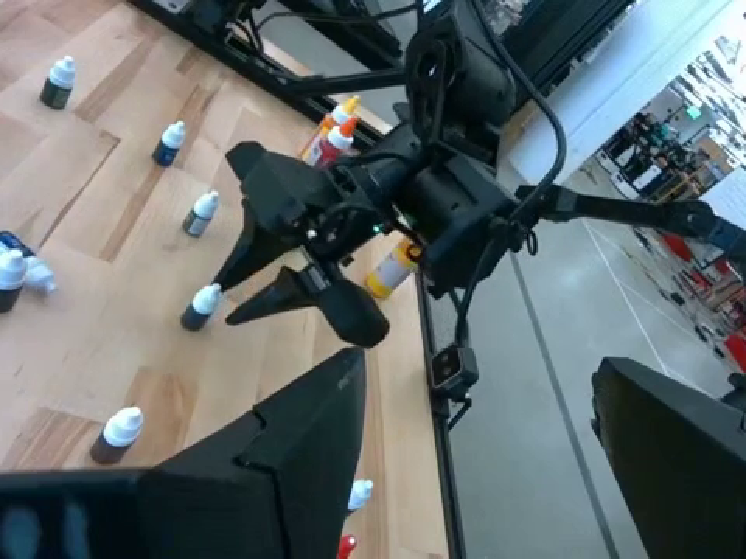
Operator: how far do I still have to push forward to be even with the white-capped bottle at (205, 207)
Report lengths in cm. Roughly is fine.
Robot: 34 cm.
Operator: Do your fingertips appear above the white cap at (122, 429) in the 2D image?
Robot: Yes.
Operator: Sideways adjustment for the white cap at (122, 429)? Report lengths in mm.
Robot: 187 mm left.
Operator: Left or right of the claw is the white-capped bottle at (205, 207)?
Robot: Left.
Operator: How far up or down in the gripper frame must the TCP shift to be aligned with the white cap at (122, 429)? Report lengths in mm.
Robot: 115 mm down.
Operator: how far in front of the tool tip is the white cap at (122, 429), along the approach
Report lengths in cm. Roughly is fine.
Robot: 14 cm.
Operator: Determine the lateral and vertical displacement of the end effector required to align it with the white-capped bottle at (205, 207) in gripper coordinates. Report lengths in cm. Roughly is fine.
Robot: 21 cm left, 3 cm down.
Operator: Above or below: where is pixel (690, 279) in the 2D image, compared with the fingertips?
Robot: Above.
